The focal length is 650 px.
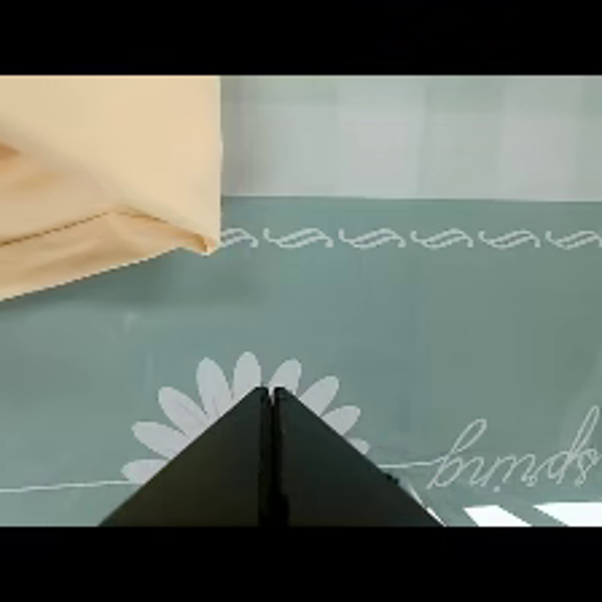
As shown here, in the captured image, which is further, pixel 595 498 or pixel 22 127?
pixel 595 498

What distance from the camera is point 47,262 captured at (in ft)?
0.856

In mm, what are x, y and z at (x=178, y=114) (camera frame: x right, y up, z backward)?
(-41, 80, -261)

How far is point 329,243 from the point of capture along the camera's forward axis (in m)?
0.288

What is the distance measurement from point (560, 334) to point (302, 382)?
0.434 ft

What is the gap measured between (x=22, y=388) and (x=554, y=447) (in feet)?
0.857

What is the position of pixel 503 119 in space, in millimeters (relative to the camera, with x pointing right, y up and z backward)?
(101, 87, -292)

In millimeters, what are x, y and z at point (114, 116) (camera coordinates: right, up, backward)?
(-66, 77, -257)

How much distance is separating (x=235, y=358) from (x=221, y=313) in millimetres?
22

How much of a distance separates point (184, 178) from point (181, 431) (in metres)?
0.113

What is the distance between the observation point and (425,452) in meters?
0.320

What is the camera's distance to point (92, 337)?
0.908 feet

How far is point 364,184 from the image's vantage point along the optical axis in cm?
28.5

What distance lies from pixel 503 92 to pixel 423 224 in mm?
68

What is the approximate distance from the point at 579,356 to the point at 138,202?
0.228 metres

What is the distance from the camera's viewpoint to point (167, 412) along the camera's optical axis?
290mm

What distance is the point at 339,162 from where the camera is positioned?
28.1cm

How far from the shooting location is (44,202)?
25.9cm

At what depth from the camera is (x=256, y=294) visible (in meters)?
0.287
